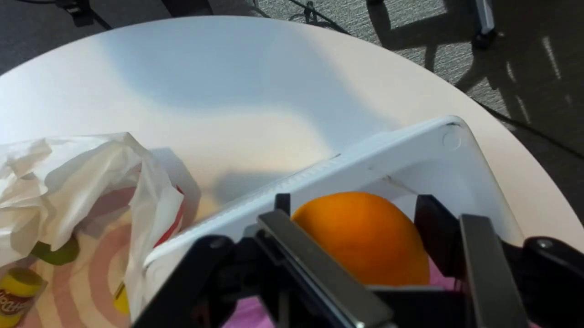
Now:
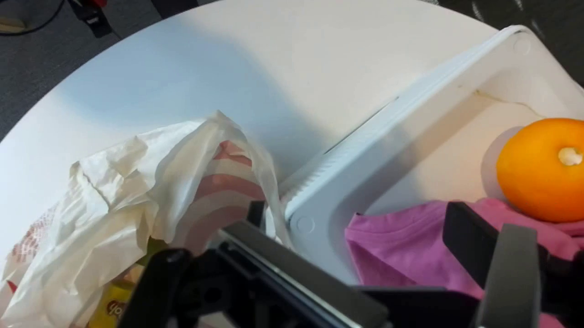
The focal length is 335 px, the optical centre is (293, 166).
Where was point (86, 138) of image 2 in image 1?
[36, 121]
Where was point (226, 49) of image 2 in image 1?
[192, 65]
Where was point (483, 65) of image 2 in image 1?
[403, 151]
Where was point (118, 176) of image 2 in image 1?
[12, 174]
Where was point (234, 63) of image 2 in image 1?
[196, 80]
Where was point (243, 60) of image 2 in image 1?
[205, 80]
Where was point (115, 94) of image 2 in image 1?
[74, 85]
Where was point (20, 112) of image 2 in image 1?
hidden
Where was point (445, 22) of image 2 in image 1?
[421, 86]
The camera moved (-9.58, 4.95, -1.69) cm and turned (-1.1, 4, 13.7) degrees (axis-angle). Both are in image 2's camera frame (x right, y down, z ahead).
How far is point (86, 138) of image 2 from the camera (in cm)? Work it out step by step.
In image 1: (36, 121)
Lens distortion: small
With the camera's turn undone = (36, 121) rotated by (1.1, -4, -13.7) degrees = (-8, 181)
Shift in x = -8 − 86 = -94 px
Pixels from centre = -8 − 293 = -301 px
Depth = (focal length × move right − pixels from centre × move ahead) ÷ shift = (335 × (-9.58) − (-301) × (-1.69)) ÷ (-94) = (-3209.3 − 508.69) ÷ (-94) = -3717.99 ÷ (-94) = 39.6 cm
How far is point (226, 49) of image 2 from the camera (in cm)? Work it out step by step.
In image 1: (192, 65)
Lens distortion: small
With the camera's turn undone = (192, 65) rotated by (1.1, -4, -13.7) degrees = (143, 86)
Shift in x = 143 − 226 = -83 px
Pixels from centre = 143 − 293 = -150 px
Depth = (focal length × move right − pixels from centre × move ahead) ÷ shift = (335 × (-9.58) − (-150) × (-1.69)) ÷ (-83) = (-3209.3 − 253.5) ÷ (-83) = -3462.8 ÷ (-83) = 41.7 cm
